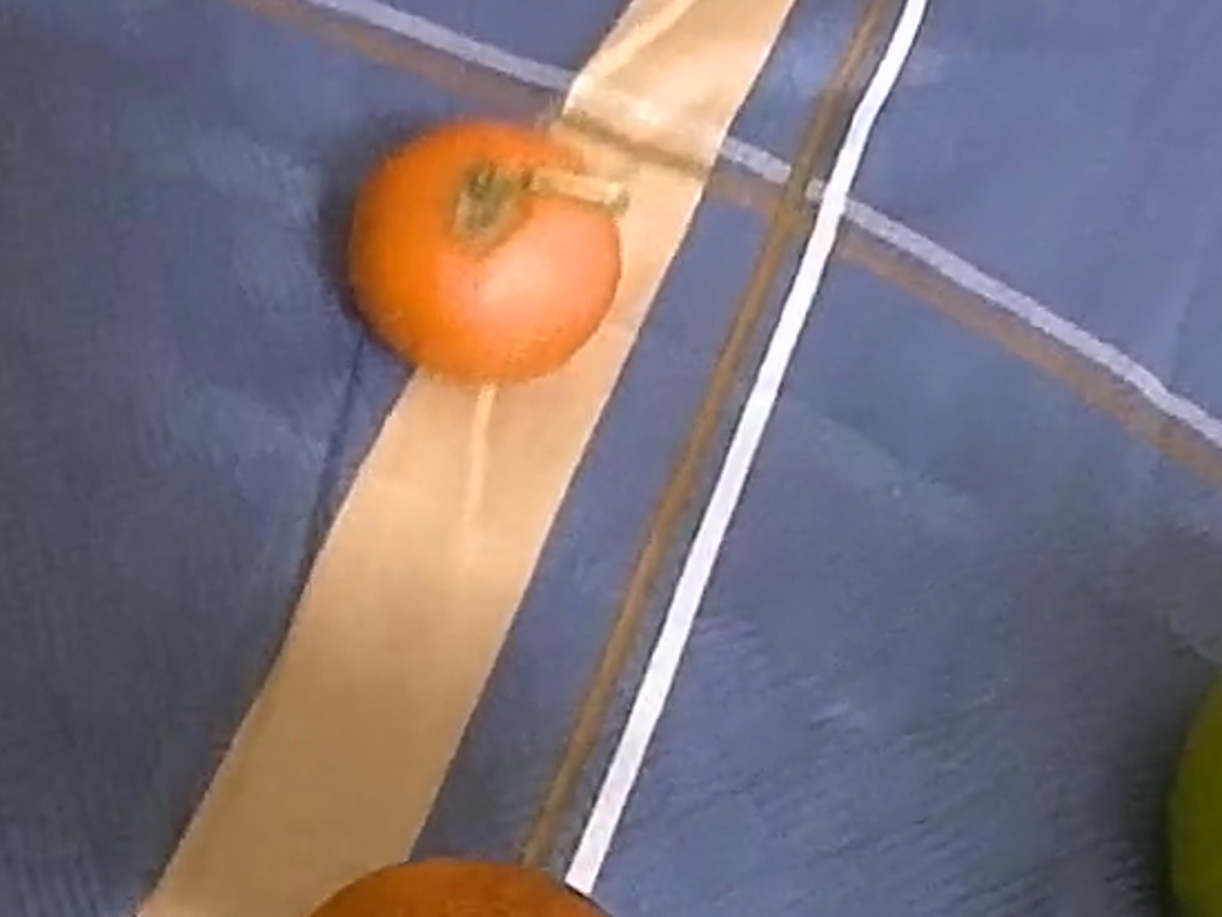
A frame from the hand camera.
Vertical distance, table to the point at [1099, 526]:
0cm.
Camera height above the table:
16cm.
